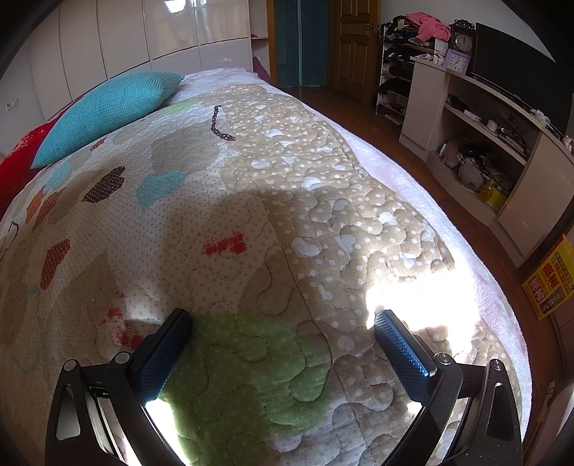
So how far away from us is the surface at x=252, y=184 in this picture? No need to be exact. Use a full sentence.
The surface at x=252, y=184 has a depth from the camera of 16cm.
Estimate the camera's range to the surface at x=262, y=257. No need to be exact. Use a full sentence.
The estimated depth of the surface at x=262, y=257 from the camera is 12cm.
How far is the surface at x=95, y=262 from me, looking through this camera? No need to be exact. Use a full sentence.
By my estimate, the surface at x=95, y=262 is 12cm from the camera.
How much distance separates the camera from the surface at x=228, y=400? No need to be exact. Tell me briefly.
The surface at x=228, y=400 lies at roughly 8cm from the camera.
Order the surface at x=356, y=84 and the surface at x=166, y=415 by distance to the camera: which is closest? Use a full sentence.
Looking at the surface at x=356, y=84 and the surface at x=166, y=415, the camera sits closer to the surface at x=166, y=415.
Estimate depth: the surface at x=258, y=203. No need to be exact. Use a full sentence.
The distance from the camera to the surface at x=258, y=203 is 14cm.
